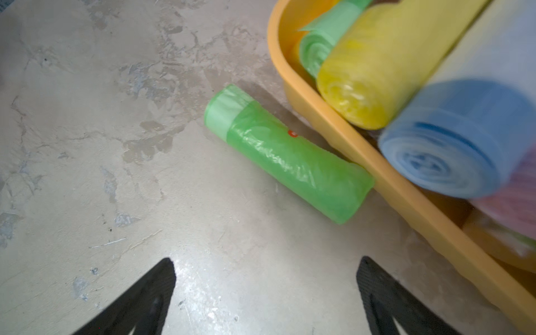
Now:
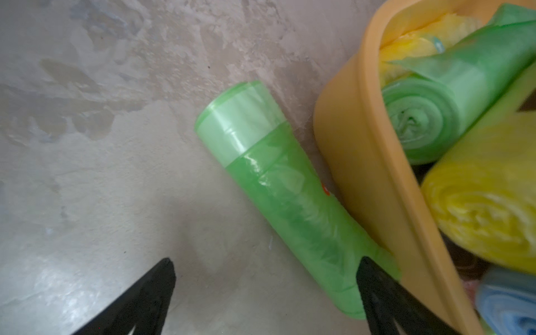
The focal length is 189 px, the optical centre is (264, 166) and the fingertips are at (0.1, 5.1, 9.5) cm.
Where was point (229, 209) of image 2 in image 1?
[242, 171]
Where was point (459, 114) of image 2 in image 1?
[330, 42]
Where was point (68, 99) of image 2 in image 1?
[152, 137]
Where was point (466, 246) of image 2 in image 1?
[359, 125]
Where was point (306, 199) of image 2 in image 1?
[273, 143]
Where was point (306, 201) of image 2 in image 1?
[274, 144]
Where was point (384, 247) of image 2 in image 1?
[353, 162]
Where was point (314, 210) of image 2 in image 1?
[281, 148]
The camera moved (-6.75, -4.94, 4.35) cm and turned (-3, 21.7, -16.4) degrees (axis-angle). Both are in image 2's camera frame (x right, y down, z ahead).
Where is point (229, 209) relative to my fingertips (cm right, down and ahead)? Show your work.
Same point in image 1: (242, 171)
Lens distortion: small
Corrected for the turn = (242, 171) rotated by (3, -21.7, 16.4) degrees = (164, 143)
Parallax in y = 143 - 209 = -66 px
Pixels from centre = 143 - 166 = -23 px
Depth = (focal length * move down - pixels from centre * move ahead) / parallax = (189 * (-4.94) - (-23) * 4.35) / (-66) = (-933.66 - (-100.05)) / (-66) = -833.61 / (-66) = 12.6 cm
Right of the camera ≈ -2.4 cm
Down from the camera ≈ 2.7 cm
Offset = (right, down, depth) - fingertips = (-2.4, 2.7, 12.6) - (0.1, 5.1, 9.5) = (-2.5, -2.4, 3.1) cm
Between the fingers? no
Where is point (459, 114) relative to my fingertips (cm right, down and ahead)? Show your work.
Same point in image 1: (330, 42)
Lens distortion: small
Corrected for the turn = (330, 42) rotated by (3, -21.7, 16.4) degrees = (289, 52)
Parallax in x = 289 - 459 = -170 px
Pixels from centre = 289 - 264 = 25 px
Depth = (focal length * move right - pixels from centre * move ahead) / parallax = (189 * (-6.75) - 25 * 4.35) / (-170) = (-1275.75 - 108.75) / (-170) = -1384.5 / (-170) = 8.1 cm
Right of the camera ≈ 8.4 cm
Down from the camera ≈ -2.1 cm
Offset = (right, down, depth) - fingertips = (8.4, -2.1, 8.1) - (0.1, 5.1, 9.5) = (8.3, -7.2, -1.4) cm
Between the fingers? no
